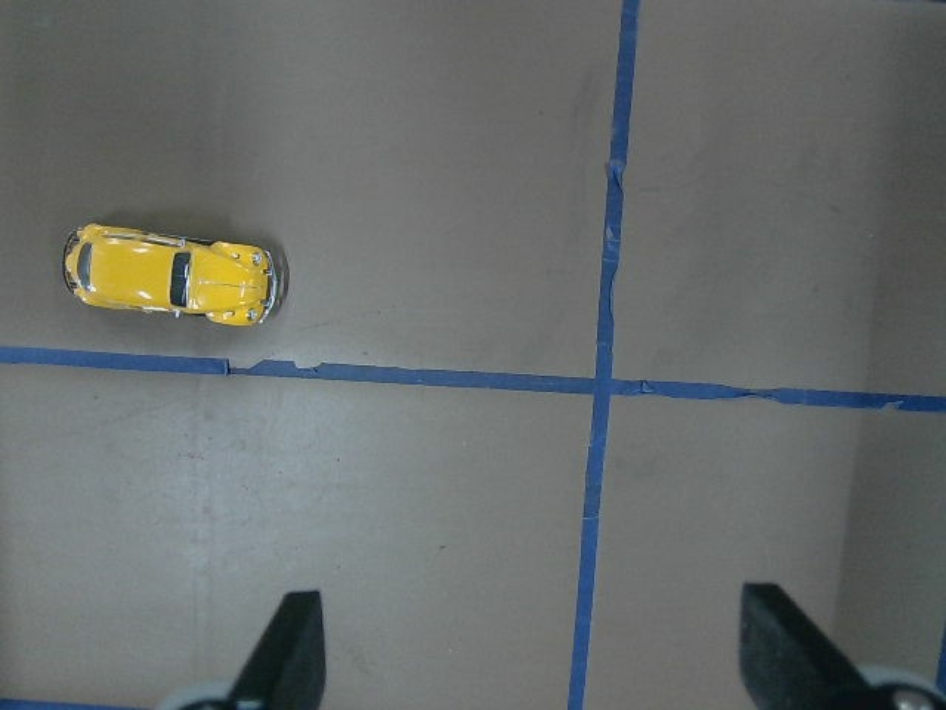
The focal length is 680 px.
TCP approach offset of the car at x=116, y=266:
230 mm
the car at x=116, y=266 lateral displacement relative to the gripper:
left 213 mm
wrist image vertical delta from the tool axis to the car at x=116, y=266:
up 87 mm
